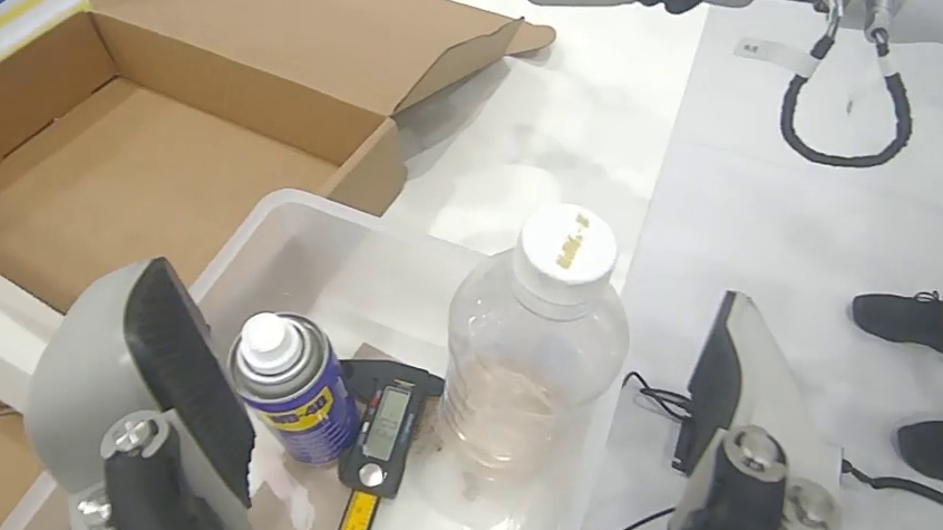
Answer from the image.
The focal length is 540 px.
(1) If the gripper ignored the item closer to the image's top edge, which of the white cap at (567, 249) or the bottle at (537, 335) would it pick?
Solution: the bottle
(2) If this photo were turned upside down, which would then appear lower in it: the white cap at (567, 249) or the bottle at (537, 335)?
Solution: the white cap
